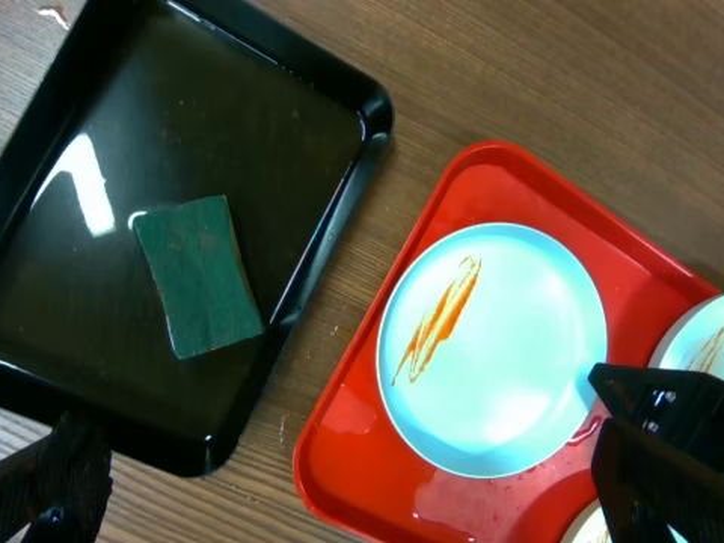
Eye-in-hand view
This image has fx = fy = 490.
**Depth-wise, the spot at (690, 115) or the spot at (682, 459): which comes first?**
the spot at (682, 459)

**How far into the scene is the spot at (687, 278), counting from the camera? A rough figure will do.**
41 centimeters

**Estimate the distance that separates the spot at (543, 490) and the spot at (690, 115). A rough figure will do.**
34 centimeters

